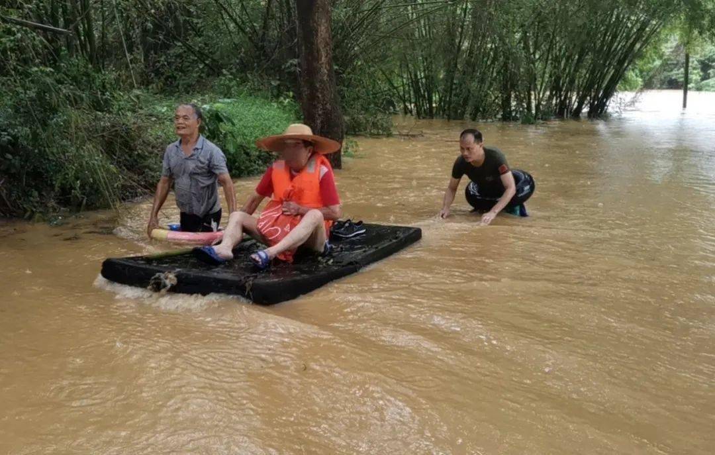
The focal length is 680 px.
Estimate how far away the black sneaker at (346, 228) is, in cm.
561.3
